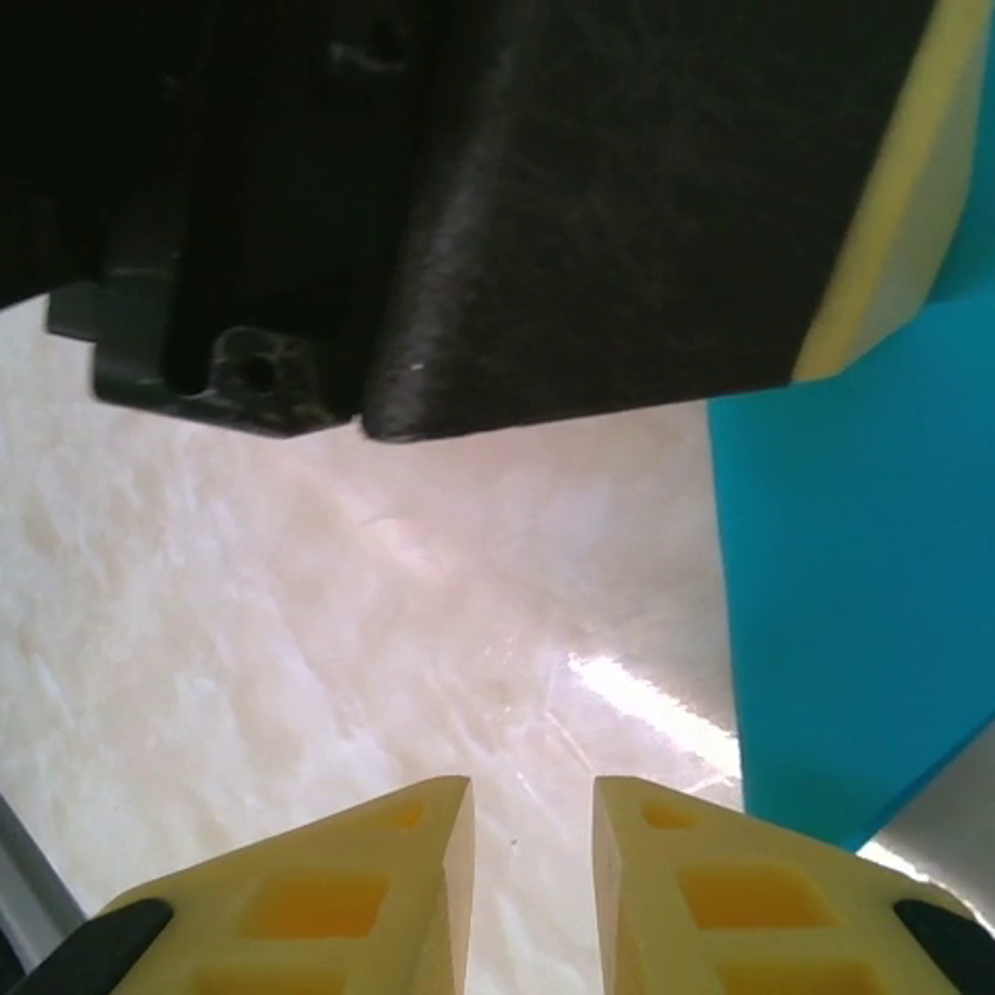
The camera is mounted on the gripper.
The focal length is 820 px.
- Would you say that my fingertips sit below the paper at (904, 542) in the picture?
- yes
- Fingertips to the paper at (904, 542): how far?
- 56 mm
